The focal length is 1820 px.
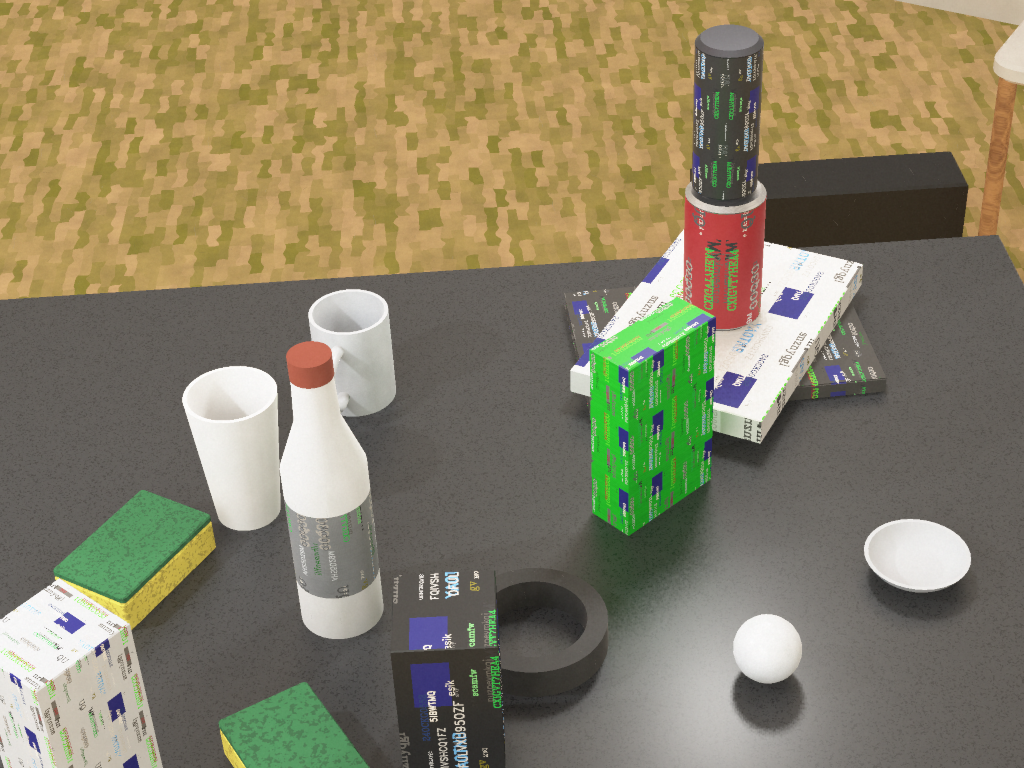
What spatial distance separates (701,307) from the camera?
1518 mm

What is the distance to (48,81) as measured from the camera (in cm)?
379.6

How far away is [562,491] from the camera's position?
4.685ft

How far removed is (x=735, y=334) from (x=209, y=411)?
445mm

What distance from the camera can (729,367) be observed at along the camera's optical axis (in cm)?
148.9

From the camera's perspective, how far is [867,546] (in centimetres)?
133.7

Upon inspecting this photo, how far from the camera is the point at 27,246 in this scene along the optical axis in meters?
3.28

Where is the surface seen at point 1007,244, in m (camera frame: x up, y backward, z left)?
(0.242, -3.153, -0.860)

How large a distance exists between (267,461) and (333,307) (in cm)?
19.6

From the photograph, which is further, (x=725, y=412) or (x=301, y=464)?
(x=725, y=412)

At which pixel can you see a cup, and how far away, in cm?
[237,443], 134.4 cm

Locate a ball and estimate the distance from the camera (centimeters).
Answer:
[767,648], 122.6 centimeters

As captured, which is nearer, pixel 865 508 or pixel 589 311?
pixel 865 508

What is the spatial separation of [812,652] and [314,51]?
280.4cm

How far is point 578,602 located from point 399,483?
21.3cm

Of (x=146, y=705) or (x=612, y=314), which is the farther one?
(x=612, y=314)

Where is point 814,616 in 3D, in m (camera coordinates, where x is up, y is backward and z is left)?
(-0.167, -1.306, -0.217)

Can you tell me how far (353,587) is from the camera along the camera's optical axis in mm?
1281

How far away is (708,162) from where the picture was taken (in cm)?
144.2
